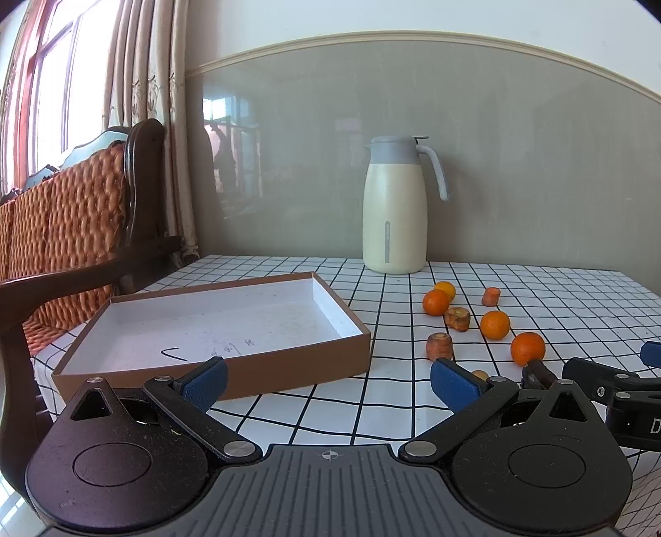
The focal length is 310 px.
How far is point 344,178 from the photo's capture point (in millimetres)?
698

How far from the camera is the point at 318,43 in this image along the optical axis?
1.949ft

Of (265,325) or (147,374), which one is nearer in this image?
(147,374)

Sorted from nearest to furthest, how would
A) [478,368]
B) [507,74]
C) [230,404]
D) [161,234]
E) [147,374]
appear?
[147,374] → [230,404] → [478,368] → [507,74] → [161,234]

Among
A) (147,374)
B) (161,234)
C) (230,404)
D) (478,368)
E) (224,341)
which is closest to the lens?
(147,374)

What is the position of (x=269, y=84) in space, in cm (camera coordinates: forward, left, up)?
(65.6, 15.5, 51.5)

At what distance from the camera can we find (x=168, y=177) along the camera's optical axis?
730 millimetres

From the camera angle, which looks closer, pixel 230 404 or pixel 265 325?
pixel 230 404

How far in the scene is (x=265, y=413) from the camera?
25.3 centimetres

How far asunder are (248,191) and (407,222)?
430 millimetres

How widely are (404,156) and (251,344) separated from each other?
1.406ft

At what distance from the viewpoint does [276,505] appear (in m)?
0.044

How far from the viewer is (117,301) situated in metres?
0.390

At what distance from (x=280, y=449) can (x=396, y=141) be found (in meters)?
0.574

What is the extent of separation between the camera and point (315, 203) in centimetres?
73.3

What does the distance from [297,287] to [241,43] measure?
729mm

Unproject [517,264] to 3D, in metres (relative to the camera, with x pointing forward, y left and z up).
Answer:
(0.663, -0.462, 0.054)

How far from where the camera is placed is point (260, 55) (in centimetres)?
63.1

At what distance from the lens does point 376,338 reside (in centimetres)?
37.5

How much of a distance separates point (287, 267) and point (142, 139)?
51.8cm

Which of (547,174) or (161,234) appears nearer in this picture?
(547,174)

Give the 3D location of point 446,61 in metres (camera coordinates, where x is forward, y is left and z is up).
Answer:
(0.548, -0.275, 0.530)

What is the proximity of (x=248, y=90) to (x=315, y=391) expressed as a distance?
0.752m
